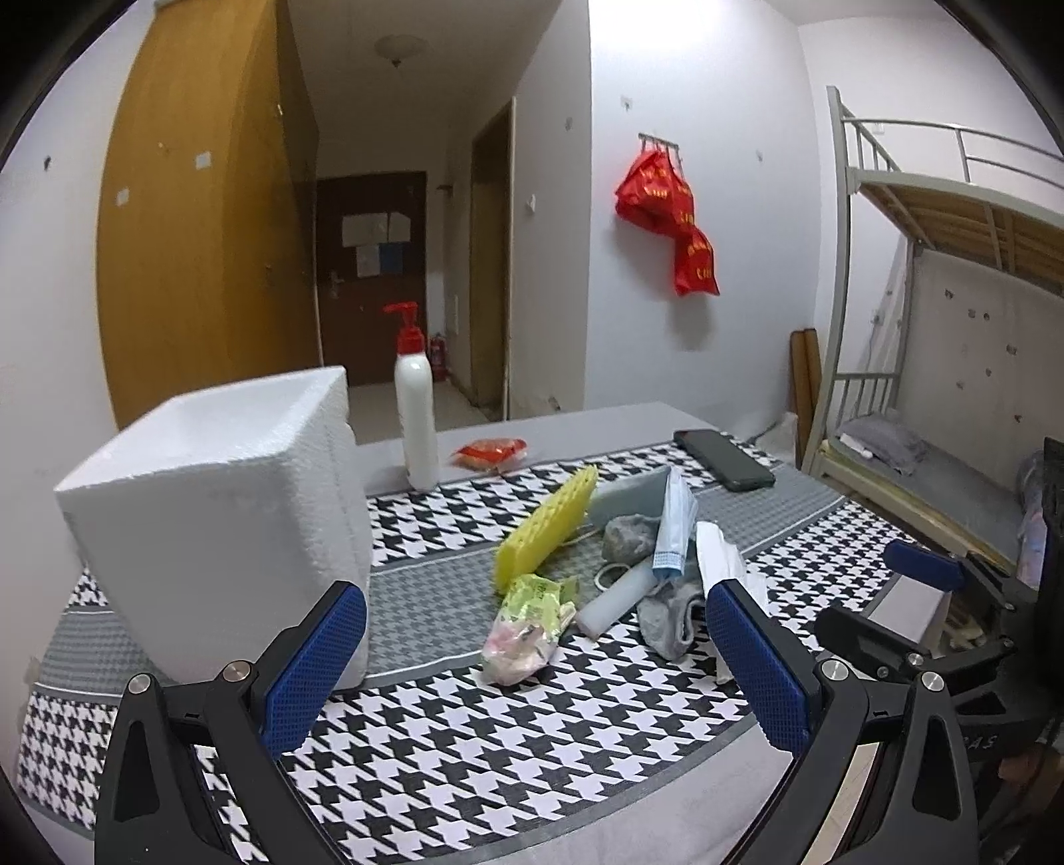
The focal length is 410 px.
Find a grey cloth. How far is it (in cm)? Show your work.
Pixel: (630, 539)
Edge pixels: (626, 564), (634, 514)
Apparent span = sqrt((634 - 626)**2 + (564 - 514)**2) = 51 px
True span ~ 4.0 cm
Depth = focal length * true span / apparent span = 410 * 4.0 / 51 = 32.2 cm
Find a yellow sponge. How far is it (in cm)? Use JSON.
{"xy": [544, 529], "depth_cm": 28.3}
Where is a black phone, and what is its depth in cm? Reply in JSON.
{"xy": [737, 470], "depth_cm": 46.4}
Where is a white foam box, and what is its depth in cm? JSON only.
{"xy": [216, 518], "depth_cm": 14.1}
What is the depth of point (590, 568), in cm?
32.7
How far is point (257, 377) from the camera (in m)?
1.380
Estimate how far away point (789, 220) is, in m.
1.576
